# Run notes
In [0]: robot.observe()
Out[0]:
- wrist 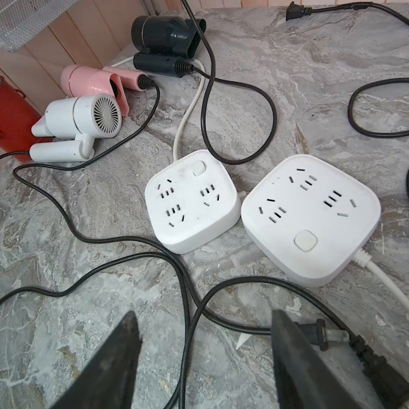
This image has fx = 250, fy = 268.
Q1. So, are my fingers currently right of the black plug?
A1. No

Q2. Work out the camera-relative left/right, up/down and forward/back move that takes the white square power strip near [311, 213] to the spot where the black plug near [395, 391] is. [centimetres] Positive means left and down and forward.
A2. [-2, 9, -7]

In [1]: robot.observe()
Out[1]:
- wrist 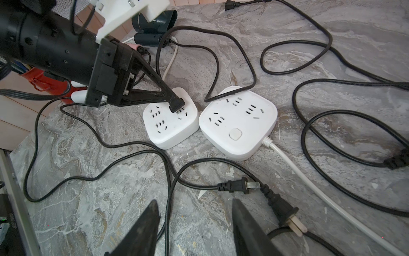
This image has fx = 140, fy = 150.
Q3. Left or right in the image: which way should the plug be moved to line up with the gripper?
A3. left

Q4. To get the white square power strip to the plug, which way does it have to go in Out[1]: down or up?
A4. down

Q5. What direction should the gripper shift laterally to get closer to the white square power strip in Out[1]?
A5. right

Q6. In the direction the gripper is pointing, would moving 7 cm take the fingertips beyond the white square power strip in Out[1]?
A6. No

